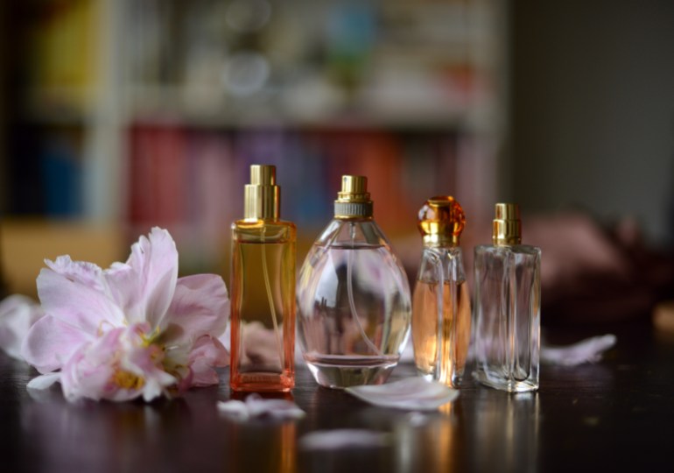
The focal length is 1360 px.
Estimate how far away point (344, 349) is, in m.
0.700
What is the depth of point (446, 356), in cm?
71.0
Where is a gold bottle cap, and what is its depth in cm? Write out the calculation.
Location: (262, 194)
Opposite edges: (260, 219), (263, 165)
Size in the image = √((263 − 260)² + (219 − 165)²) = 54 px
Real size ≈ 2.8 cm
Depth = focal length × real size / size in the image = 1360 × 2.8 / 54 = 70.5 cm
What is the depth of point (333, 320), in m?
0.697
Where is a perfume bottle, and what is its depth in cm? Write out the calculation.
Location: (263, 291)
Opposite edges: (263, 166), (263, 391)
Size in the image = 391 − 166 = 225 px
Real size ≈ 11.6 cm
Depth = focal length × real size / size in the image = 1360 × 11.6 / 225 = 70.1 cm
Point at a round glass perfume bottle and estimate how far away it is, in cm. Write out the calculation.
Location: (353, 297)
Opposite edges: (351, 384), (353, 176)
Size in the image = √((353 − 351)² + (384 − 176)²) = 208 px
Real size ≈ 10.7 cm
Depth = focal length × real size / size in the image = 1360 × 10.7 / 208 = 70.0 cm
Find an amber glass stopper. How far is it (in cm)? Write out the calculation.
Location: (441, 221)
Opposite edges: (439, 244), (443, 195)
Size in the image = √((443 − 439)² + (244 − 195)²) = 49 px
Real size ≈ 2.6 cm
Depth = focal length × real size / size in the image = 1360 × 2.6 / 49 = 72.2 cm
